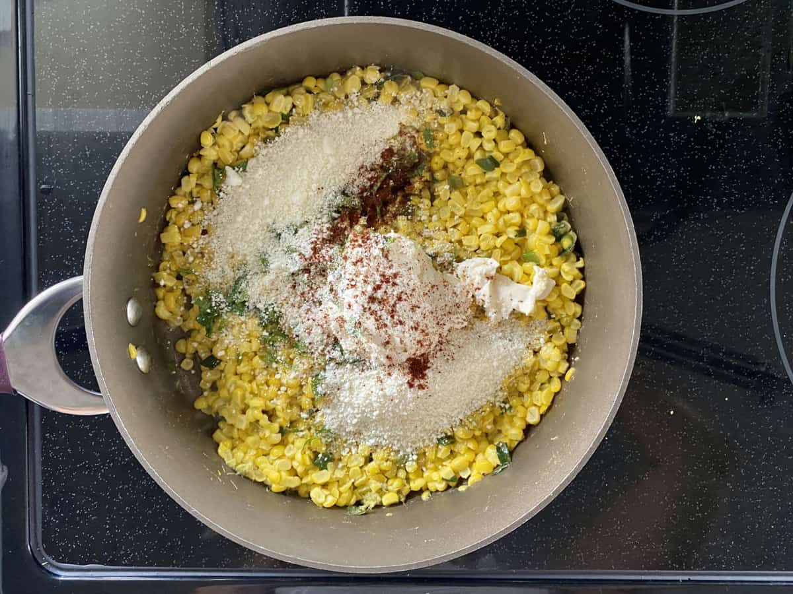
The white creamy sauce seen at (502, 288) is less than 300 millimeters from camera, true? no
What's the z-distance of the yellow corn from the camera? In millimeters, please. Just the number. 584
Depth estimate for the white cheese pile seen at (443, 395), please. In millimeters, please. Just the number. 571
What is the depth value of the dollop of mayonnaise seen at (392, 300)? In millimeters, please. Just the number. 561
how far away is the pan rim from the camera in this shot
In millimeters, please. Just the number. 530
At what distance from the camera does the spot at (646, 187) appear? In millimeters, please. Just the number. 589
the camera and the spot at (357, 402) more than 1000 millimeters apart? no
